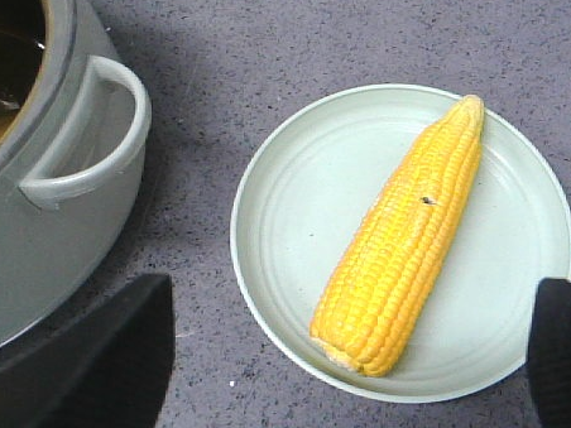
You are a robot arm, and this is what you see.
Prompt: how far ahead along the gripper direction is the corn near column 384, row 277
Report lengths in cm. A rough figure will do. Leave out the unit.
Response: 17

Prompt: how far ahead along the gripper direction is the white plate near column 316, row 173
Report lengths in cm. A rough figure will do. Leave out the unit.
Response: 26

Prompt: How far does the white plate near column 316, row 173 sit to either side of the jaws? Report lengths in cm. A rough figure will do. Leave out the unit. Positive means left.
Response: 2

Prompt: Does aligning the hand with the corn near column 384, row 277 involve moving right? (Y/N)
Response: Y.

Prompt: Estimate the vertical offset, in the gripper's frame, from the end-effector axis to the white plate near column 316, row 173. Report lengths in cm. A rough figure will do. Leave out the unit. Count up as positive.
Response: -7

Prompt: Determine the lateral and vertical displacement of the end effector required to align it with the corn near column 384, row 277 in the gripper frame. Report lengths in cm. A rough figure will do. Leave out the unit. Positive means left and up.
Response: (-2, -10)

